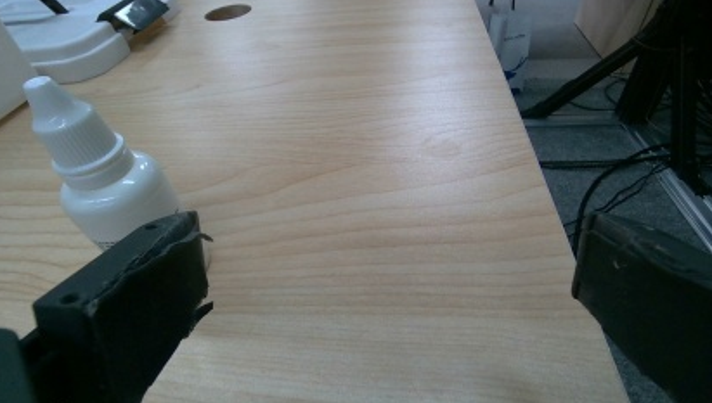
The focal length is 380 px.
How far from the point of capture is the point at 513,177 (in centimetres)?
17.5

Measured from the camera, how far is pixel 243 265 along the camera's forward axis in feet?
0.51

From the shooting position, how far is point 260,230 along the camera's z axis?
0.17 metres

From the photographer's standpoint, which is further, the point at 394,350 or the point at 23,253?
the point at 23,253

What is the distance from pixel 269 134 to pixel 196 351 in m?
0.13

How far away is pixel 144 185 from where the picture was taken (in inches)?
4.71

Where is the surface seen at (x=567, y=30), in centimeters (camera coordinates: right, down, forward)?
(91.1, -74.0, 161.0)

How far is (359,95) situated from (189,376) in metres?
0.18

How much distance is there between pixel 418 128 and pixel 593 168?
0.98 metres

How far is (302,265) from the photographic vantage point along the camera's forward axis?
0.15 metres

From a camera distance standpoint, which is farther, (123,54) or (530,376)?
(123,54)

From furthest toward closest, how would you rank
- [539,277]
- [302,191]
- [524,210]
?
[302,191] > [524,210] > [539,277]

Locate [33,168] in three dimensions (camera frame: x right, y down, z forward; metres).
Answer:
(-0.193, -0.020, 0.224)

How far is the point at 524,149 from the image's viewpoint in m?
0.19

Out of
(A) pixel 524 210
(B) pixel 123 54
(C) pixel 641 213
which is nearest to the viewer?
(A) pixel 524 210

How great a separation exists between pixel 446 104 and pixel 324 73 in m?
0.10

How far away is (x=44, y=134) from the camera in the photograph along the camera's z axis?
0.10 m

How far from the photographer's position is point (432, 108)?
0.23 meters

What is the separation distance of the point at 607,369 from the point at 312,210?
0.403 ft

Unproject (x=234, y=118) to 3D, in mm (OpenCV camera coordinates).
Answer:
(-78, -53, 241)

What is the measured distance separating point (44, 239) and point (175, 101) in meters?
0.13

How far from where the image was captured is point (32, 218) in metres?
0.19

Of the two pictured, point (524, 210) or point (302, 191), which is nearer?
point (524, 210)
